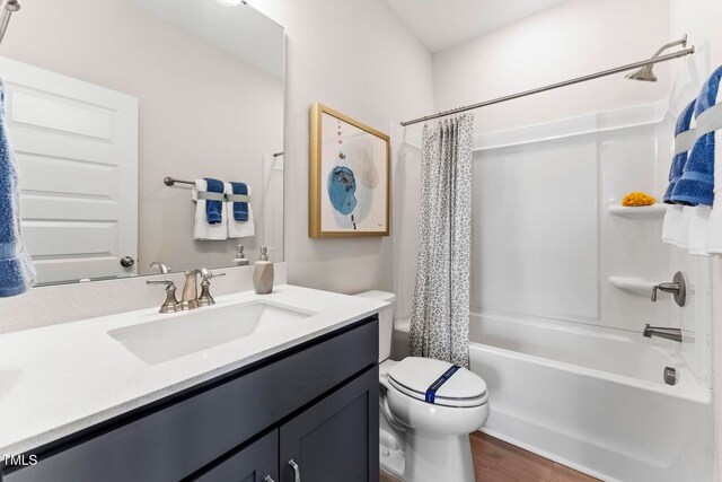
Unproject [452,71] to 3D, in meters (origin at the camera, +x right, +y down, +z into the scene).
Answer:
(0.75, -1.37, 2.46)

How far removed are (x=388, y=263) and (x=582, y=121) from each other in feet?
5.06

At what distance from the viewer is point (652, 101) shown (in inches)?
70.4

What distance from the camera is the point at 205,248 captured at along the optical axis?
1106 mm

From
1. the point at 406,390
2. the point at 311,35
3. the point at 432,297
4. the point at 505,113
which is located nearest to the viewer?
the point at 406,390

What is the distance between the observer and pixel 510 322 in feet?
7.11

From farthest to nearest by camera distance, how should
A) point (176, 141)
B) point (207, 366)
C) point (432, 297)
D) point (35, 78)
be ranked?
point (432, 297), point (176, 141), point (35, 78), point (207, 366)

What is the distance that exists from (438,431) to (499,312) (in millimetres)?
1331

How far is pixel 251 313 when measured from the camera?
41.9 inches

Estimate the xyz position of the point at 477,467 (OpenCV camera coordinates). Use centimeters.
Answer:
(55, 107, 143)

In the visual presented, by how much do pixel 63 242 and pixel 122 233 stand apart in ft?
0.42

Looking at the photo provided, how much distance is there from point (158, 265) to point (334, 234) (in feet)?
2.64

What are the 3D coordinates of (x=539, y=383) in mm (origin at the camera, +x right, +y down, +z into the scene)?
(871, 692, 1481)

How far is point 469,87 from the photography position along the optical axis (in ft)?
7.85

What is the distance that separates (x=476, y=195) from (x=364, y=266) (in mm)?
1139

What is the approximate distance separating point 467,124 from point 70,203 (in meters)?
1.75

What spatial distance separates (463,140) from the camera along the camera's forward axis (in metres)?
1.73

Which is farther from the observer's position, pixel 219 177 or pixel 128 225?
pixel 219 177

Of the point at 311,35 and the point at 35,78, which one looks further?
the point at 311,35

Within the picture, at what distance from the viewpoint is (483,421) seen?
1170 millimetres

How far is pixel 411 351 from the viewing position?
1.83m

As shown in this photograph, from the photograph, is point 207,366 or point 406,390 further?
point 406,390

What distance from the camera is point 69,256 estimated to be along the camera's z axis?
0.81 m
